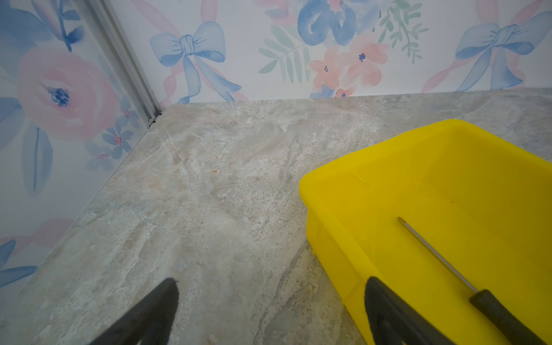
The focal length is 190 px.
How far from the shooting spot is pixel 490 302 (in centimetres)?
14.0

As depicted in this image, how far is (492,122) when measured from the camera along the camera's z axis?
1.013ft

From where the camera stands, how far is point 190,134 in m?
0.346

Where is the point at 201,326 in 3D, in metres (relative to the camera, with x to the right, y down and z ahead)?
(-0.058, 0.115, 0.159)

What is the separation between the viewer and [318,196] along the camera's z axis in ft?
0.458

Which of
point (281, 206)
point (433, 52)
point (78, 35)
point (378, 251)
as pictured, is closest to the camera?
point (378, 251)

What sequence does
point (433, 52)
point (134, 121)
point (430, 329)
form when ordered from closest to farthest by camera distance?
point (430, 329), point (433, 52), point (134, 121)

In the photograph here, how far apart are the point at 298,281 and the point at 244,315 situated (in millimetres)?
53

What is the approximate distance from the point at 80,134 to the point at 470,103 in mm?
666

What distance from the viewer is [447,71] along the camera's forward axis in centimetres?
38.7

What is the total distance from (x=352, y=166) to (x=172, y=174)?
0.804 feet

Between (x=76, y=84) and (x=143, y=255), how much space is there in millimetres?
293

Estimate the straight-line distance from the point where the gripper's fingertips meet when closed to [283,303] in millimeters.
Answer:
87

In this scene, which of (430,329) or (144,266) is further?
(144,266)

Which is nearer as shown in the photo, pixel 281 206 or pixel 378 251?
pixel 378 251

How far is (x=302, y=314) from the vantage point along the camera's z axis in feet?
0.519

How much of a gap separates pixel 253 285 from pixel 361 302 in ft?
0.296

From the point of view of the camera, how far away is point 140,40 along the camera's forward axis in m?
0.366

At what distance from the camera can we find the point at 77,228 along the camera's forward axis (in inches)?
9.10

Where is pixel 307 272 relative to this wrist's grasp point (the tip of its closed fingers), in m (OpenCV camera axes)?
(0.034, 0.033, 0.085)

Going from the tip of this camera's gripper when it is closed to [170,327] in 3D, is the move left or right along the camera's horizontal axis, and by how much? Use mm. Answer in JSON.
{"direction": "left", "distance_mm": 44}

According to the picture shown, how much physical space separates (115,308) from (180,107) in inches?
13.88

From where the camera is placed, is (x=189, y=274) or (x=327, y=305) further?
(x=189, y=274)

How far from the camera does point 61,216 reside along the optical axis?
28.0 cm

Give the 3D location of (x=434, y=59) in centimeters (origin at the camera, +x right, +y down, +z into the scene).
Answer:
(31.4, -21.2, 37.4)

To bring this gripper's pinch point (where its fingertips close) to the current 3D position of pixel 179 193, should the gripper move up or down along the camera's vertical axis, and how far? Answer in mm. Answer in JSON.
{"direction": "up", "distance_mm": 30}

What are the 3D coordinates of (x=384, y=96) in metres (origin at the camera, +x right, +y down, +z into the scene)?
(0.225, -0.149, 0.385)
